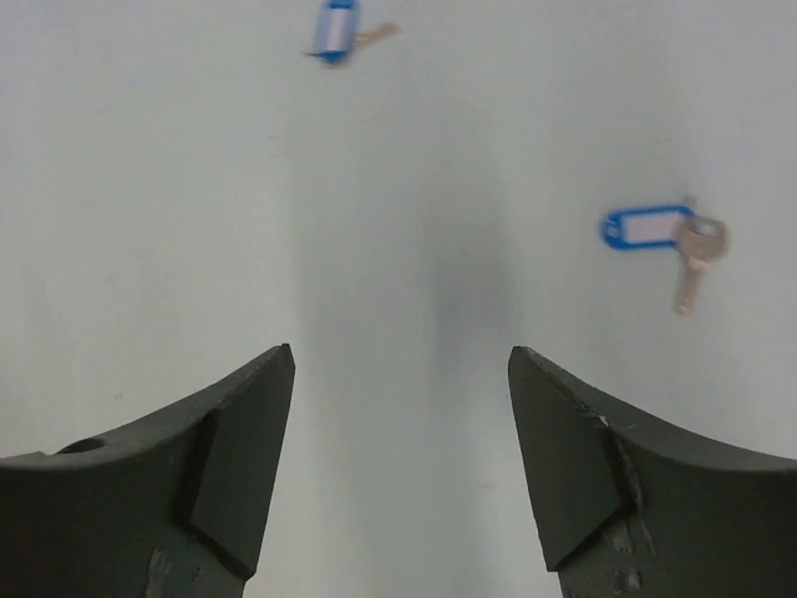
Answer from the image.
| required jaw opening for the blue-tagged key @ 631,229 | 0.02 metres |
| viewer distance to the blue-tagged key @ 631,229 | 0.27 metres |
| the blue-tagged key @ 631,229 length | 0.04 metres |
